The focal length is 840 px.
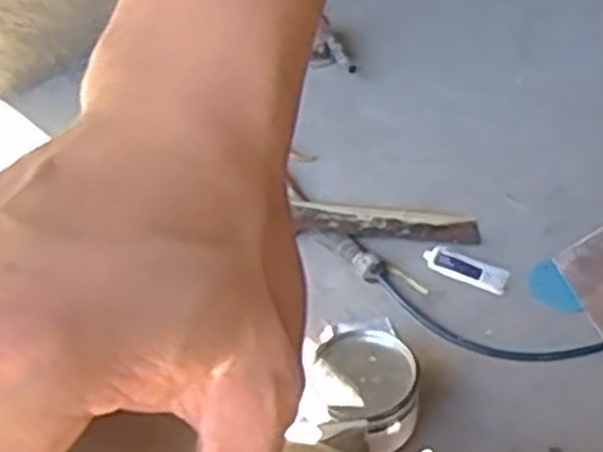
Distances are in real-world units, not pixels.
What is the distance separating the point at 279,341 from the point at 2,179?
0.076 m

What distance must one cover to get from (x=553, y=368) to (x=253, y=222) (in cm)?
105.5

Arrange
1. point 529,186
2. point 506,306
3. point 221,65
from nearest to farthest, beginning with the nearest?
point 221,65, point 506,306, point 529,186

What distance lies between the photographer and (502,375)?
1.189m

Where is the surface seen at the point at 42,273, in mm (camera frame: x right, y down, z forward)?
(-51, 10, 185)

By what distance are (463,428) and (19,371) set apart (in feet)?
3.389

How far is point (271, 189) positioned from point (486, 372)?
1.037 m

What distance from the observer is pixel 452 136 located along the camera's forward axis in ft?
5.282

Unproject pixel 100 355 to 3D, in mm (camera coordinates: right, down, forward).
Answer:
(-40, 26, 181)

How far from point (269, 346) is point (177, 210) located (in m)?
0.038

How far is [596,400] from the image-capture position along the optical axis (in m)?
1.116

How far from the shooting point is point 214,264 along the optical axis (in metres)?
0.197

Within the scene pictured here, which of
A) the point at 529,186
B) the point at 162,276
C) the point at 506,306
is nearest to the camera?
the point at 162,276

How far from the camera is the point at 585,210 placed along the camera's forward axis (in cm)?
141.6

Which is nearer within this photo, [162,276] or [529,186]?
[162,276]

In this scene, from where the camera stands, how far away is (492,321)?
125.7cm

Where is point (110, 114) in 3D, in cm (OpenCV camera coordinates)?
(-4.6, -2.7, 22.4)

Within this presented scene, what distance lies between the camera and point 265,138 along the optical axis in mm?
226

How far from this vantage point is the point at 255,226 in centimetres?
21.1

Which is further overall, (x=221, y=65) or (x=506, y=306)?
(x=506, y=306)

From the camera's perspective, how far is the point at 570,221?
1387 millimetres

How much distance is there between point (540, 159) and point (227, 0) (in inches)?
54.50
